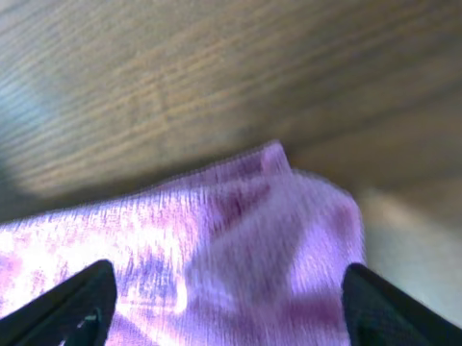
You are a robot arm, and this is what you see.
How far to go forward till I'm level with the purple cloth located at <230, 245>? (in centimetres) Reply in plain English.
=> The fingertips would draw level with the purple cloth located at <230, 245> after a forward move of 3.5cm.
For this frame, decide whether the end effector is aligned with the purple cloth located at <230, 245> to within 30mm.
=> Yes.
